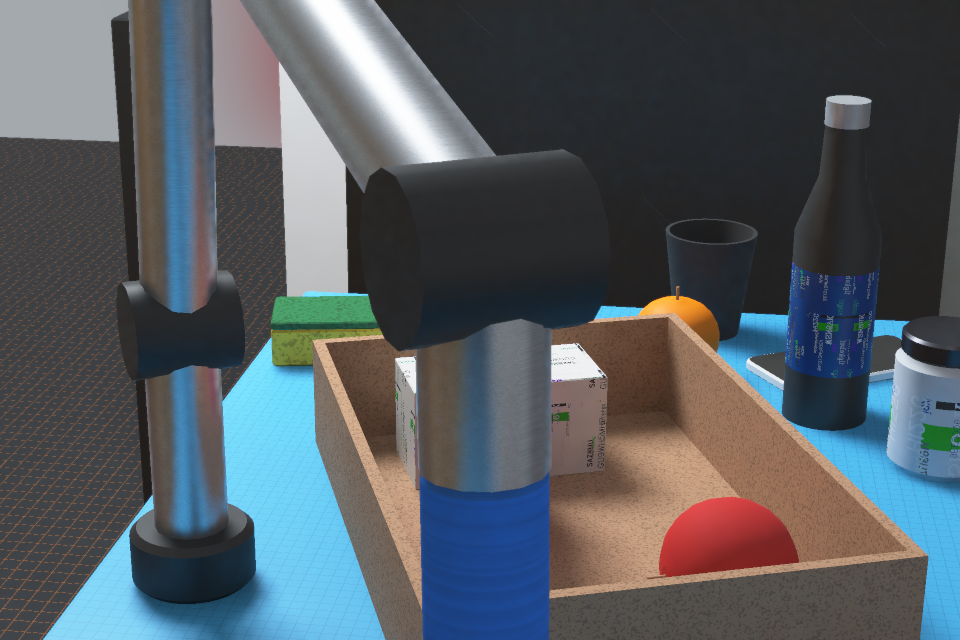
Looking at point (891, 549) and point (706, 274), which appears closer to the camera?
point (891, 549)

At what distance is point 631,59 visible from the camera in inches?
62.10

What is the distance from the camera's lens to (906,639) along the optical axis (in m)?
0.853

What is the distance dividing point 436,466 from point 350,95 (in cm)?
12.8

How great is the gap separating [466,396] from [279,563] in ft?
1.714

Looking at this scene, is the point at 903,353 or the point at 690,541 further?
the point at 903,353

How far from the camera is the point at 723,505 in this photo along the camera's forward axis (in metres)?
0.880

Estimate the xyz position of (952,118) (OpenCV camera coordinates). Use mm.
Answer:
(441, -188, 1554)

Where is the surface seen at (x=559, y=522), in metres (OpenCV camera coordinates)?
(0.049, 0.126, 1.032)

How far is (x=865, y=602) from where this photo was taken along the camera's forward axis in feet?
2.753

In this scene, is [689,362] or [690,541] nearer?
[690,541]

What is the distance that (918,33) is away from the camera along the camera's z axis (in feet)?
5.028

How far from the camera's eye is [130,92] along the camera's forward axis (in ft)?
9.255

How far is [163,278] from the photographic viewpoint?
883 millimetres

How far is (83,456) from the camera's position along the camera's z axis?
336.2 cm

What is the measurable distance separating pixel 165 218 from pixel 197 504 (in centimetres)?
16.9

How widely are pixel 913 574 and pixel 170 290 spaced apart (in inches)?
16.24
